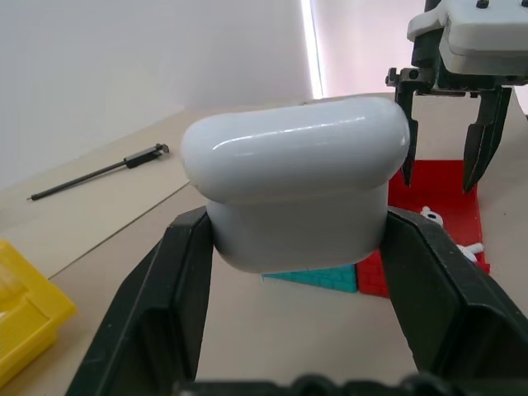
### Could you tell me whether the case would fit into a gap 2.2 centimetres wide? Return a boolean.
False

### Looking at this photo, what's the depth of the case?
Roughly 7.3 centimetres.

